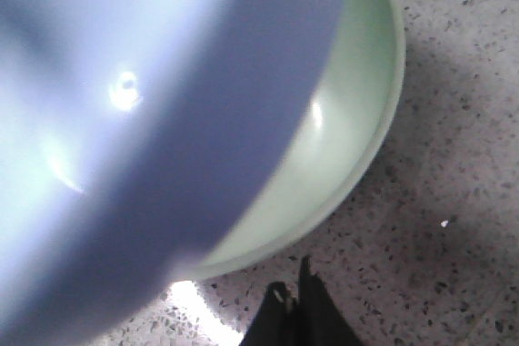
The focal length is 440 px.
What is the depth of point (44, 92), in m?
0.201
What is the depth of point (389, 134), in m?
0.169
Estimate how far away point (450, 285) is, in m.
0.150
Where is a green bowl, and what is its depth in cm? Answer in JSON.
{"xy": [342, 131], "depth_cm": 15.8}
